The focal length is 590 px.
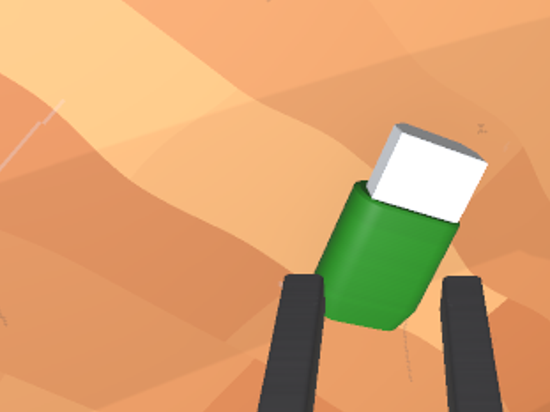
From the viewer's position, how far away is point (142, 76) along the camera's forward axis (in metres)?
0.116

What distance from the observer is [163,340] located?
0.144 m

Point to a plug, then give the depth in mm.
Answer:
(397, 228), 121 mm

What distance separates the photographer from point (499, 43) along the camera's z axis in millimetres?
117

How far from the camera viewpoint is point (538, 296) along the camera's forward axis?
149 millimetres

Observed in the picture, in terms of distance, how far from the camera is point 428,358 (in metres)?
0.155

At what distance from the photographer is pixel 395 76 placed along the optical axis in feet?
0.390
